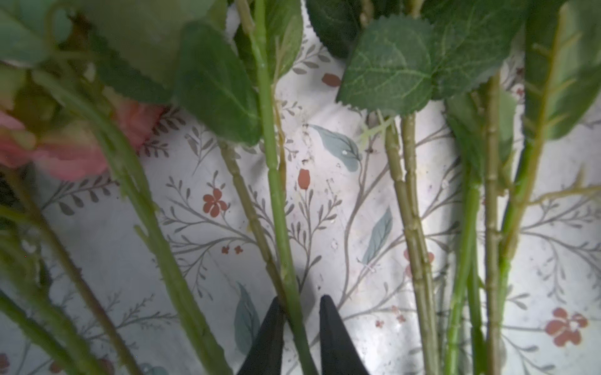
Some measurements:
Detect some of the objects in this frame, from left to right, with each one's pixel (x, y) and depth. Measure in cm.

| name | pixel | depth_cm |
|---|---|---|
| green flower stem | [282, 169] | 10.9 |
| green flower stem | [428, 329] | 9.8 |
| green flower stem | [464, 253] | 9.7 |
| green flower stem | [478, 344] | 9.6 |
| green flower stem | [494, 313] | 8.6 |
| green flower stem | [525, 179] | 8.5 |

